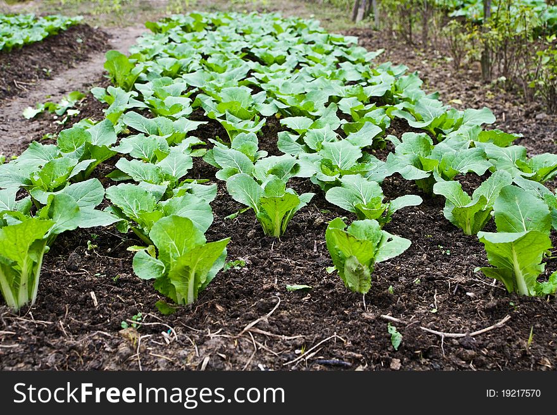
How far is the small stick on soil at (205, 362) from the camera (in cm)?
187.8
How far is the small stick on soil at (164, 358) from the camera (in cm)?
190.3
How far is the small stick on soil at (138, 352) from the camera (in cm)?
192.2
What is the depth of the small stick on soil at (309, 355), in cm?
196.4
